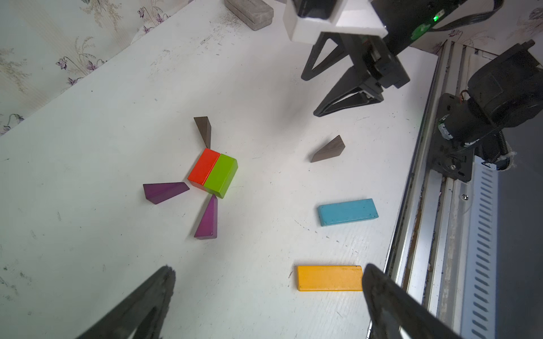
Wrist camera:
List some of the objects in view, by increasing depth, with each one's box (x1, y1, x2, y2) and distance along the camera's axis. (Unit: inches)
orange rectangular block: [297, 266, 363, 291], 10.3 in
purple triangular block: [194, 195, 218, 240], 10.7 in
purple triangular block: [143, 182, 189, 204], 11.6 in
blue rectangular block: [318, 199, 378, 226], 11.8 in
green block: [204, 154, 238, 198], 11.9 in
orange rectangular block: [188, 148, 220, 190], 12.2 in
brown triangular block: [311, 135, 345, 162], 13.2 in
brown triangular block: [194, 116, 211, 148], 14.1 in

